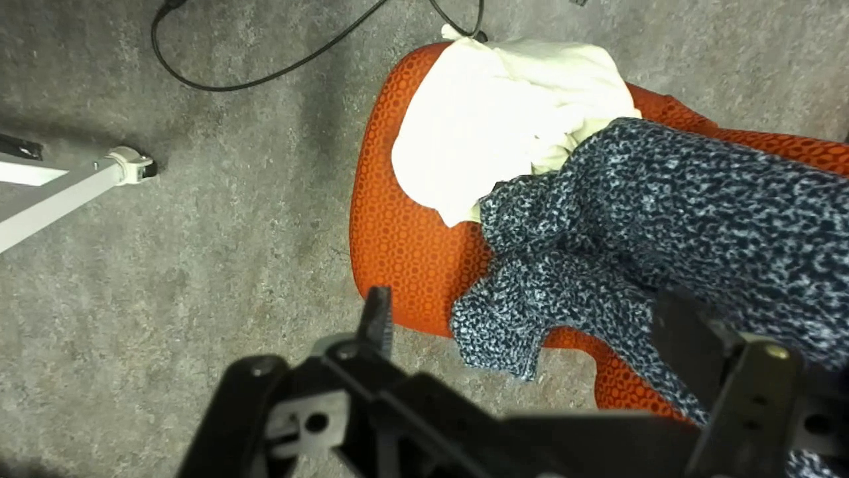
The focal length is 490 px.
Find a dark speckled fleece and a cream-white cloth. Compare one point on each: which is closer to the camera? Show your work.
Dark speckled fleece: at (717, 226), depth ≈ 47.8 cm
Cream-white cloth: at (491, 125), depth ≈ 67.8 cm
Depths: 47.8 < 67.8
Answer: dark speckled fleece
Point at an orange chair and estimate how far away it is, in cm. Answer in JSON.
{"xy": [411, 278], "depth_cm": 86.4}
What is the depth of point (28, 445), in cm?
152.3
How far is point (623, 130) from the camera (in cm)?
58.5
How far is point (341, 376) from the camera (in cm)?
10.7
